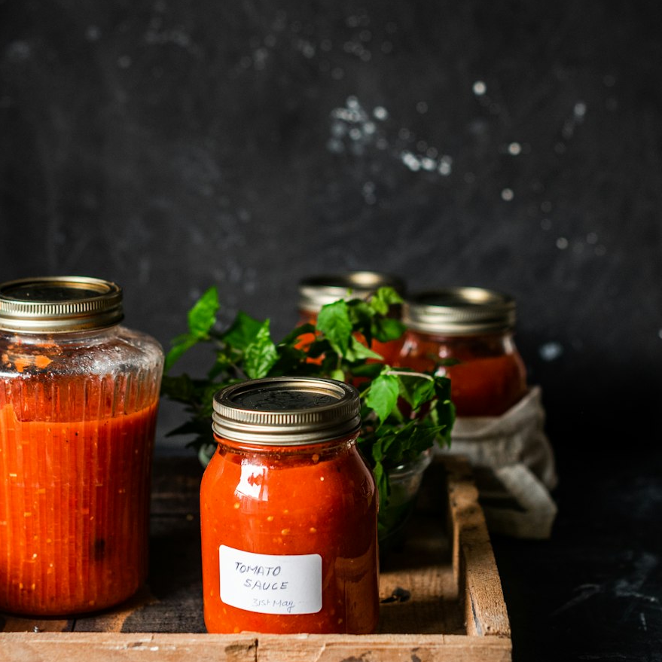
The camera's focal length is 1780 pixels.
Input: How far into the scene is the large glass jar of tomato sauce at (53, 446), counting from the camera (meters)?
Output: 0.909 meters.
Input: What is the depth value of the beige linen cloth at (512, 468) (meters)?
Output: 1.116 meters.
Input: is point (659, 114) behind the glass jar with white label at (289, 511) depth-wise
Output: Yes.
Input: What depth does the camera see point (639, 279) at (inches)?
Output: 52.2 inches.
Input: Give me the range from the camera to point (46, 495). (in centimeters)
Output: 91.5 centimeters.
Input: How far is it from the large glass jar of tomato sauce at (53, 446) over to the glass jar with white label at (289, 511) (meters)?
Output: 0.139 meters.
